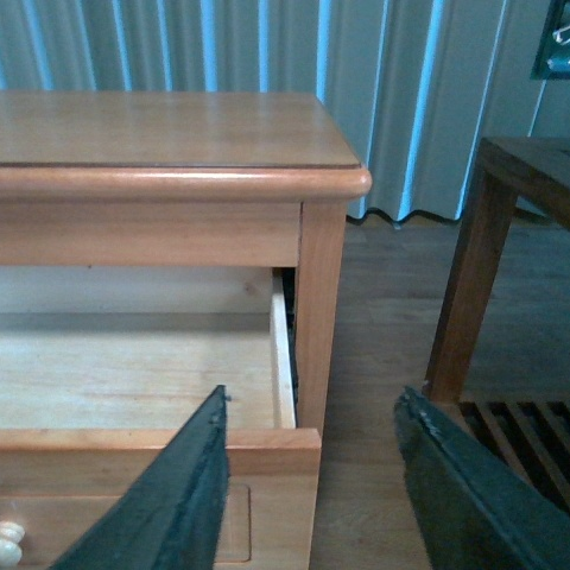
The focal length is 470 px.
Give the distance from the end effector fingertips to the drawer at pixel (39, 382). Measure in cm. Answer in JSON.
Answer:
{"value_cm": 41.6}
